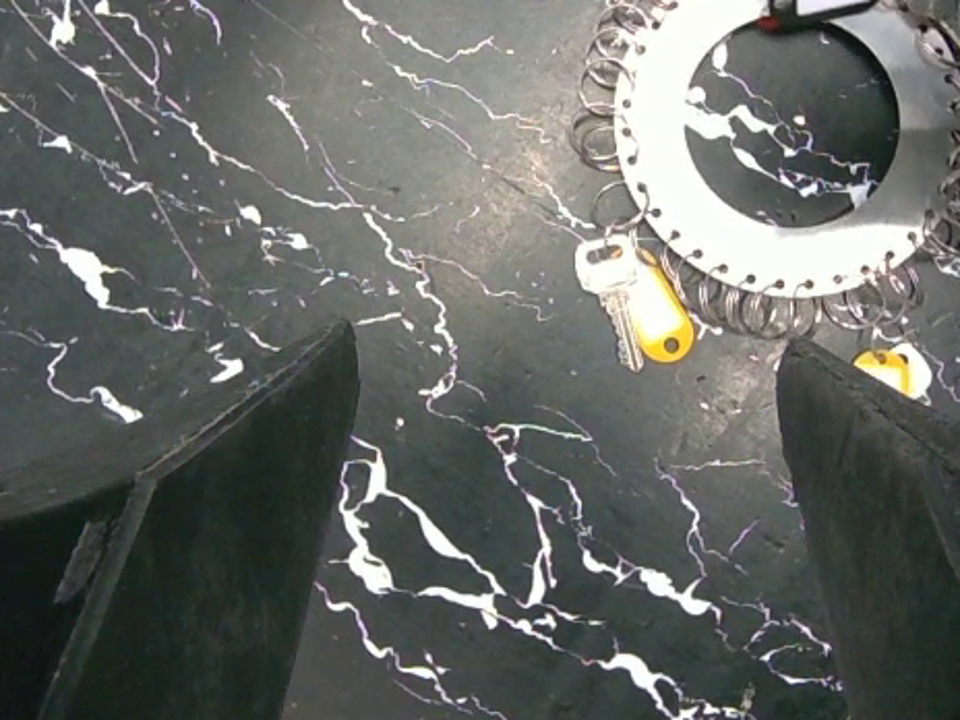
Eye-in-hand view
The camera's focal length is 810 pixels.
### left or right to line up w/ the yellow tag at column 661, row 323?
Right, judging by the image.

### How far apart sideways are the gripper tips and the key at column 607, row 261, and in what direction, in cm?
1.7cm right or so.

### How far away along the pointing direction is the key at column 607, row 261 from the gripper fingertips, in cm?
Around 12.1cm forward.

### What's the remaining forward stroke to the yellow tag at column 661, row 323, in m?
About 0.101m.

